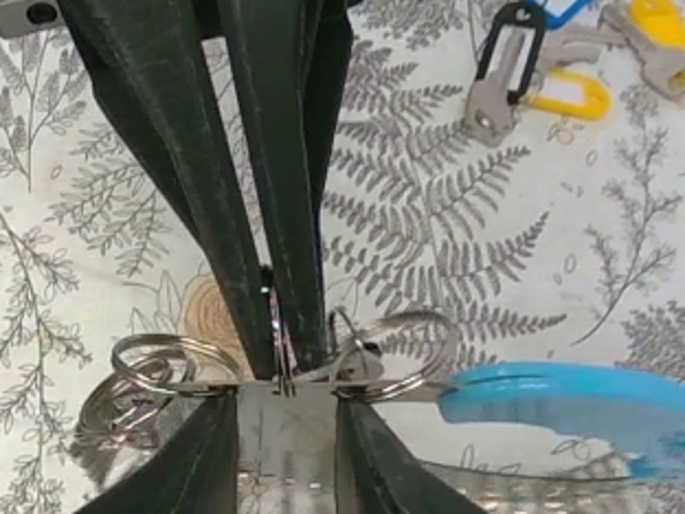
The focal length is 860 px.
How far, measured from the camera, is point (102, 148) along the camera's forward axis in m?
0.30

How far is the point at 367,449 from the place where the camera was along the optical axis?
0.377 feet

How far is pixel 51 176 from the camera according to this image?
11.62 inches

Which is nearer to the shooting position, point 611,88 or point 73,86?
point 73,86

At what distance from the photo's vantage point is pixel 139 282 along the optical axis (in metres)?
0.28

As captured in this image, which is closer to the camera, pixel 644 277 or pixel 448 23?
pixel 644 277

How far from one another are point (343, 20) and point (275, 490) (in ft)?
0.49

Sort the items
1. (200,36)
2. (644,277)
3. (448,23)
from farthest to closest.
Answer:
(448,23) > (644,277) > (200,36)

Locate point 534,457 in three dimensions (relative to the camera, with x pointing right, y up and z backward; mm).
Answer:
(64, -68, -291)

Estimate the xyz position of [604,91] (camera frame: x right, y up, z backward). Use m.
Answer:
(0.110, 0.069, -0.374)

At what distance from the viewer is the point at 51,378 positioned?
0.864 ft

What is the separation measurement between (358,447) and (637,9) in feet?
1.12

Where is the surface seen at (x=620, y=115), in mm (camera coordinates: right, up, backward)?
(115, 59, -371)

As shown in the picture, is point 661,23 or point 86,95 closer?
point 86,95

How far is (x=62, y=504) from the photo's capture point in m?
0.25

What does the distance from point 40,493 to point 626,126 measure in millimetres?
271

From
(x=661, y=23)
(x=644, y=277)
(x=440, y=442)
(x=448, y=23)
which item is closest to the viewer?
(x=440, y=442)

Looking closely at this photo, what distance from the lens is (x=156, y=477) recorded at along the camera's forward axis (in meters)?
0.10

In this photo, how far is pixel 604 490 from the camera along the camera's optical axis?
0.957 feet

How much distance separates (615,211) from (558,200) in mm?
24

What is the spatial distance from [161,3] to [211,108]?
0.02 meters

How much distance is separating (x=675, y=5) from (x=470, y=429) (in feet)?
0.77

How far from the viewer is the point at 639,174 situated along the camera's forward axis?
35.9 centimetres
